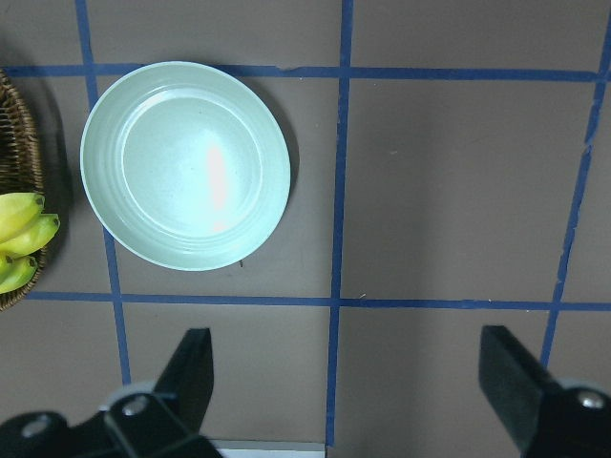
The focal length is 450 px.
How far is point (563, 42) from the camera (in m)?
0.40
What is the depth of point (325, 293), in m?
0.48
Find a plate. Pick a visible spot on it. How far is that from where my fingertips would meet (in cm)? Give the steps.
Where the fingertips would meet: at (345, 336), depth ≈ 15.9 cm
Plate: at (185, 169), depth ≈ 43.4 cm
Ahead = object depth - fingertip depth = 43.4 - 15.9 = 27.5 cm
Right of the fingertips ≈ -13.6 cm
Down from the fingertips ≈ -9.6 cm
Straight-line distance = √(ahead² + right² + down²) = √(27.5² + (-13.6)² + (-9.6)²) = 32.1 cm
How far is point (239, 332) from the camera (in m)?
0.50
